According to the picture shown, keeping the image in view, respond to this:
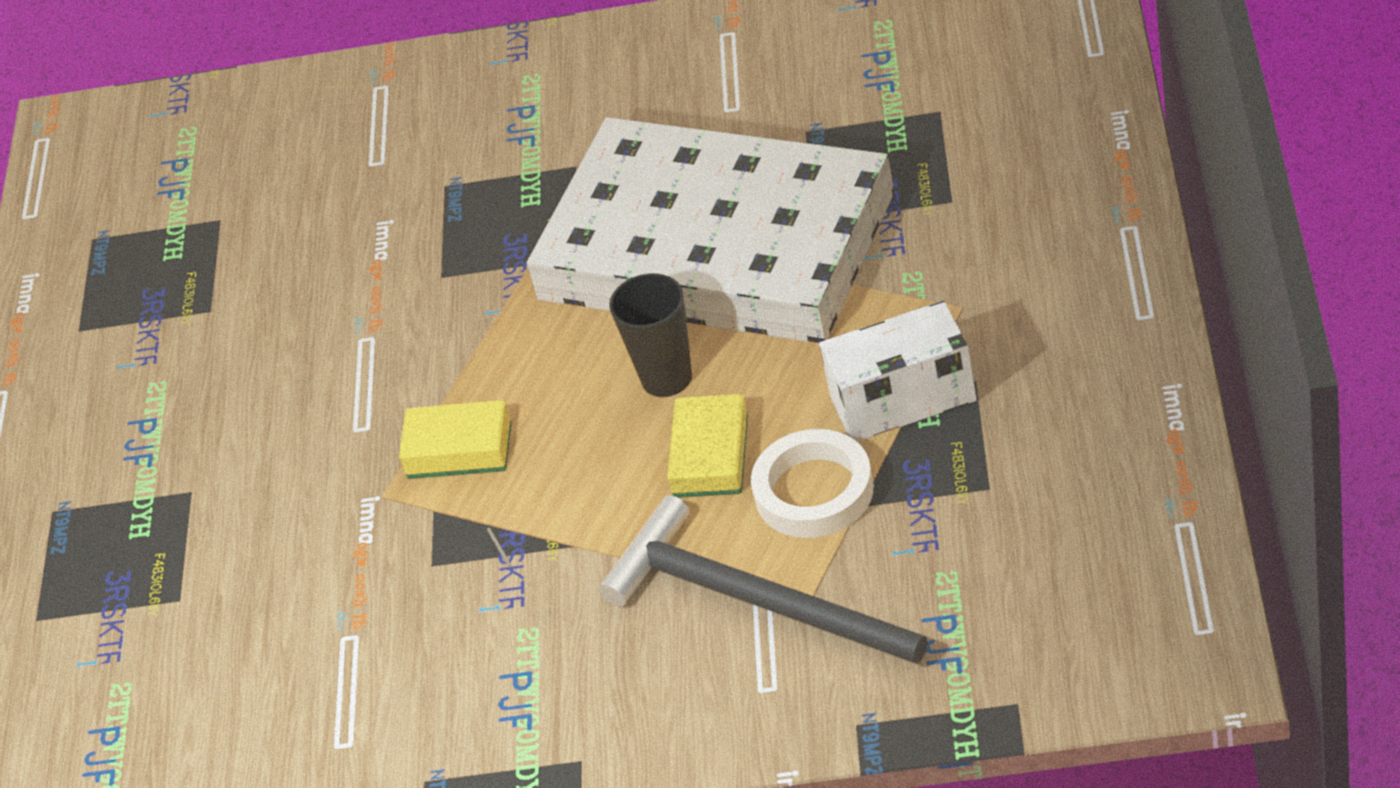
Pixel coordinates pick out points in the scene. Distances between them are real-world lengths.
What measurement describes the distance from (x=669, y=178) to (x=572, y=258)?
13.2 cm

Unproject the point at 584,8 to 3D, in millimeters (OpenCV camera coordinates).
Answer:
(-171, -569, 4530)

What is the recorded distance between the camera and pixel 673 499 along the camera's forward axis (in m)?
2.711

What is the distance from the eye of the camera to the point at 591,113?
312.2 cm

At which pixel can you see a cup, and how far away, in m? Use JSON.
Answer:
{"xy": [654, 331], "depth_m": 2.756}

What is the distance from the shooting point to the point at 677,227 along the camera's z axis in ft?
9.538

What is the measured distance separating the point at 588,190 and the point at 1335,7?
5.444 feet

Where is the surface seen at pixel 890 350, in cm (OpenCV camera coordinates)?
(16.9, -3.9, 272.2)

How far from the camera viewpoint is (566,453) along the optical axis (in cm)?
280.7

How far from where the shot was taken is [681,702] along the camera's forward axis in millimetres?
2593

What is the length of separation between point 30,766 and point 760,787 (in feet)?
2.128

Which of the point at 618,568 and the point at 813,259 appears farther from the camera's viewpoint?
the point at 813,259

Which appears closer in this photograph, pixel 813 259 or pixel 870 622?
pixel 870 622

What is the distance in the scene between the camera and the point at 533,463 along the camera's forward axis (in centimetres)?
280.5

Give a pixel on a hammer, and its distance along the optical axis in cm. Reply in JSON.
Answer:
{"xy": [746, 587], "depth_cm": 263.3}

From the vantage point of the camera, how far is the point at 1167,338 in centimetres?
277.8

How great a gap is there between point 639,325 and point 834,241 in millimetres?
223

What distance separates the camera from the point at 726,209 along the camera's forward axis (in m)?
2.912

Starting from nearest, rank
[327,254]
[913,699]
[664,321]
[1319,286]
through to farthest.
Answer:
[913,699] → [664,321] → [327,254] → [1319,286]
